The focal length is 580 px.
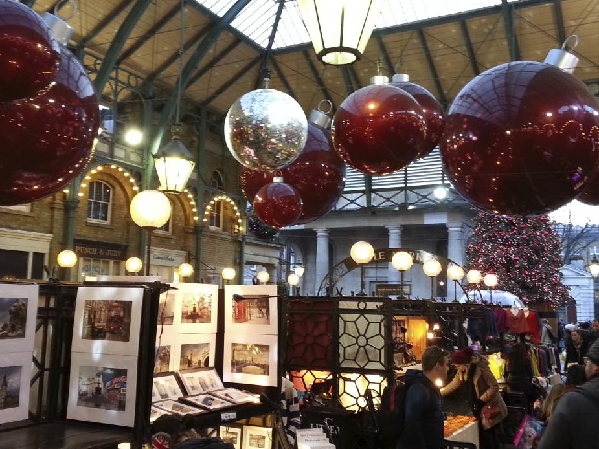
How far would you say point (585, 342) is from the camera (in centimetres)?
1155

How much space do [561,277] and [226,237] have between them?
1081cm

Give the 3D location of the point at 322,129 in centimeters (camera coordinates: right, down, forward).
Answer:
(16, -66, 397)

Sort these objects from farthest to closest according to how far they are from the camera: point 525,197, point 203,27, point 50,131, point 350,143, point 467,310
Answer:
point 203,27, point 467,310, point 350,143, point 525,197, point 50,131

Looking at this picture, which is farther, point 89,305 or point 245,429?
point 245,429

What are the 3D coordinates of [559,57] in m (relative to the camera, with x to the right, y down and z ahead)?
(1.33, -0.86, 2.94)

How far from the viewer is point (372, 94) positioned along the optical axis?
2.99 m

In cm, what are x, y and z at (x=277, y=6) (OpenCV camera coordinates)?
(-65, -642, 1689)

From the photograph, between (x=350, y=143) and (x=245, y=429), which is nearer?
(x=350, y=143)

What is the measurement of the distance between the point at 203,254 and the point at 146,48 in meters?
6.59

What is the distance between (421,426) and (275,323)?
1.24 meters

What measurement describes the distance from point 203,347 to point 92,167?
11.7 metres

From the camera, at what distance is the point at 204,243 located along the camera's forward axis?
18.8m

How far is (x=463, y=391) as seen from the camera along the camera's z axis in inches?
280

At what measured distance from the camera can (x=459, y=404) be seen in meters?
7.08

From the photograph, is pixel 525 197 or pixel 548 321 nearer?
pixel 525 197

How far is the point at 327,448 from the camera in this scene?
3.49 m

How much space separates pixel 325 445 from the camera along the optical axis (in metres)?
3.50

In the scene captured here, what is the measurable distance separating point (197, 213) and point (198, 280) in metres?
2.23

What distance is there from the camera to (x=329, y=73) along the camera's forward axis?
19.3m

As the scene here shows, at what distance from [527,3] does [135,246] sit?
12561 mm

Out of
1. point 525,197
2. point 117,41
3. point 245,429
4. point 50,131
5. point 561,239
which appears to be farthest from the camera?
point 561,239

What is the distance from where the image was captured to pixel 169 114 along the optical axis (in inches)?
642
